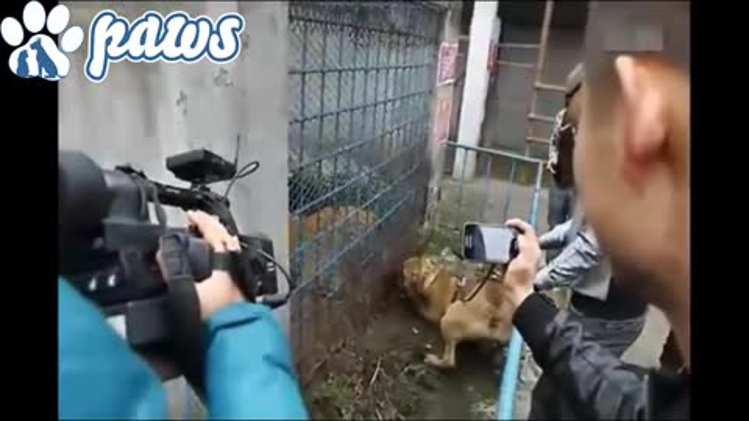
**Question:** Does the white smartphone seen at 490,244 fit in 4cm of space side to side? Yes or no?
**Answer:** no

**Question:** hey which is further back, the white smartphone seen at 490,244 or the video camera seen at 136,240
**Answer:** the white smartphone

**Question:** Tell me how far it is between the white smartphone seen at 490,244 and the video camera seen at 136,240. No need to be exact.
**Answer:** about 71cm

